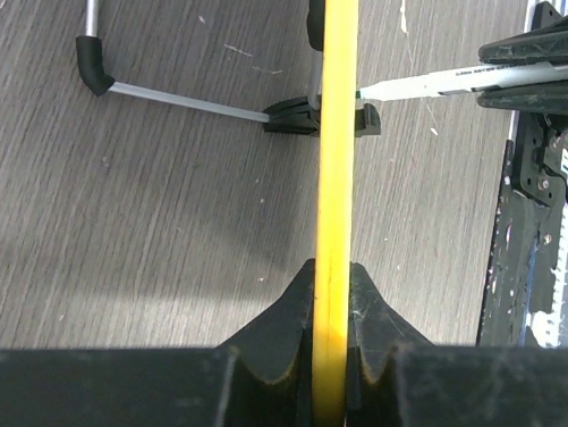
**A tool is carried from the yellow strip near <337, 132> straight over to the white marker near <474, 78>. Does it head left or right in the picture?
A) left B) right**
B)

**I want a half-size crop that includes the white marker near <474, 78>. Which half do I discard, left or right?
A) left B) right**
A)

